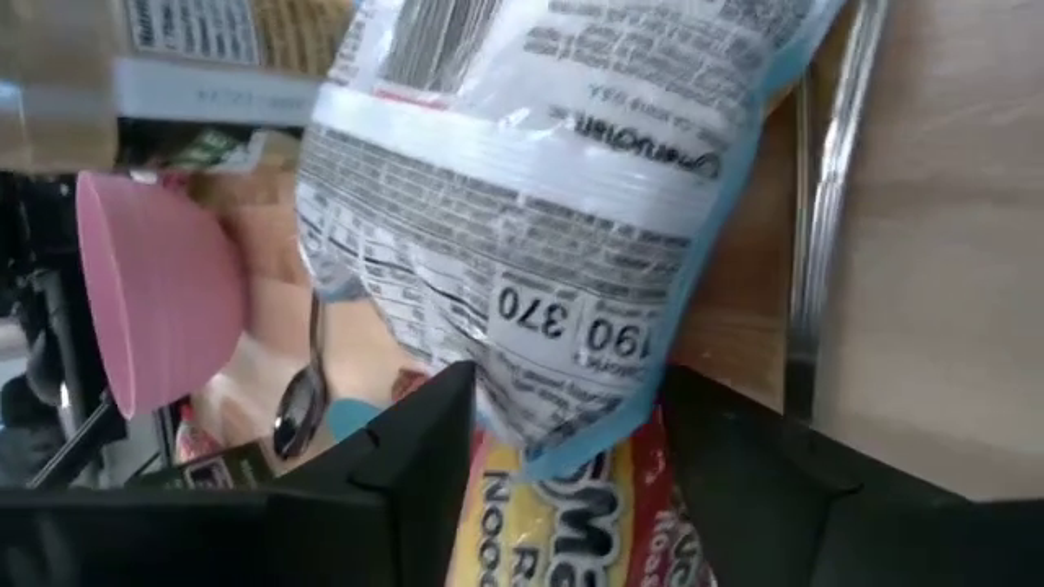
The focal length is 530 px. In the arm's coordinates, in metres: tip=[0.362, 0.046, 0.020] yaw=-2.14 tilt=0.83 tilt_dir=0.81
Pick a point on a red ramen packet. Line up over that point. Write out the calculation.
Red ramen packet: pixel (584, 529)
Where the gripper would land: (574, 386)
Offset right in the picture: about 0.007 m
Offset up in the picture: about -0.028 m
Picture right, in the arm's axes = (cos(yaw), sin(yaw)) = (cos(-2.14), sin(-2.14)) = (-0.539, -0.842)
Picture up, in the arm's axes = (-sin(yaw), cos(yaw)) = (0.842, -0.539)
Move = offset right * picture right + offset up * picture up = 0.007 * (-0.539, -0.842) + (-0.028) * (0.842, -0.539) = (-0.027, 0.009) m
Target = tip + move = (0.362, 0.046) + (-0.027, 0.009) = (0.335, 0.055) m
Length of the move = sqrt((-0.027)^2 + 0.009^2) = 0.028 m
Already lined up (within 0.02 m)? 0.028 >= 0.02, so no
